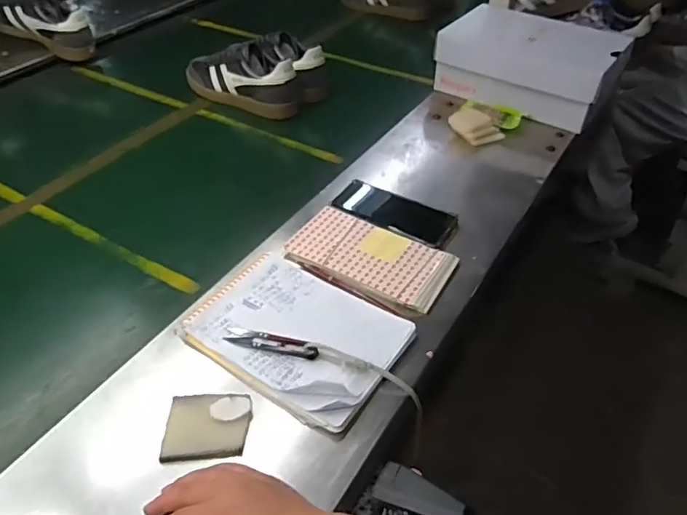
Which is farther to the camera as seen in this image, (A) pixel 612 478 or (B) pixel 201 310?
(A) pixel 612 478

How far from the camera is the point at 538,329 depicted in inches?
53.29

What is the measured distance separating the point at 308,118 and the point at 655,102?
899mm

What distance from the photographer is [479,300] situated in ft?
4.339

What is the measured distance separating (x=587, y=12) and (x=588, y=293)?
764 mm

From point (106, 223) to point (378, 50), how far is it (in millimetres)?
853

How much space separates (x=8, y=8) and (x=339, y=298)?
3.342 ft

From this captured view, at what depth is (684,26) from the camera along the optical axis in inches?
48.08

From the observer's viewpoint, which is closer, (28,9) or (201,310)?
(201,310)

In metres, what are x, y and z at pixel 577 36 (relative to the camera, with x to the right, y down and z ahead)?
(0.412, -0.390, 0.945)

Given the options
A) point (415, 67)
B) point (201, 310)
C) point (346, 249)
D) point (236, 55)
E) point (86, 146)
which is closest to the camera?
point (201, 310)

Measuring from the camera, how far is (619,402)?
1.285 m

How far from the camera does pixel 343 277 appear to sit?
0.636m

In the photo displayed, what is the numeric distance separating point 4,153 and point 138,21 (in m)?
0.495

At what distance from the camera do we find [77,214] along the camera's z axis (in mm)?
856

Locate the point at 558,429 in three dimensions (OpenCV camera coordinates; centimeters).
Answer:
(47.1, 37.7, 117.5)

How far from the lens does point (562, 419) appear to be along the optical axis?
46.62 inches

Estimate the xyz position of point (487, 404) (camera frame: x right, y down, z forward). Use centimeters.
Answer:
(32.8, 33.3, 122.0)

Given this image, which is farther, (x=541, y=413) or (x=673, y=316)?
(x=673, y=316)

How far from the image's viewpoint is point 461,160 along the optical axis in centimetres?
84.5

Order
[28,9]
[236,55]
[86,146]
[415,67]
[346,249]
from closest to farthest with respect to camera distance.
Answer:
[346,249]
[236,55]
[28,9]
[86,146]
[415,67]

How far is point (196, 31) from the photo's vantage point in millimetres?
1403

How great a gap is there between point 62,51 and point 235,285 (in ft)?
2.667
